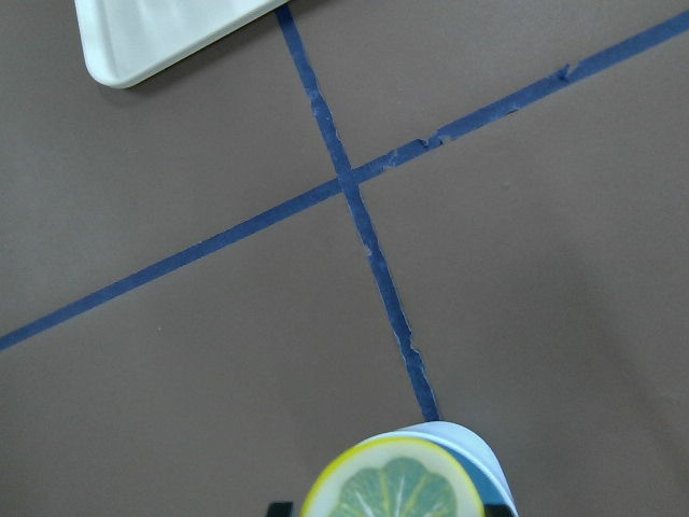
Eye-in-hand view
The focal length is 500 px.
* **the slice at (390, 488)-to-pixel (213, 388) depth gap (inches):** 5
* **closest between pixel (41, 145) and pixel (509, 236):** pixel (509, 236)
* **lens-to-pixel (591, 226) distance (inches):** 10
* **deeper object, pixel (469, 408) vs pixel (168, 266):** pixel (168, 266)
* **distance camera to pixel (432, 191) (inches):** 11
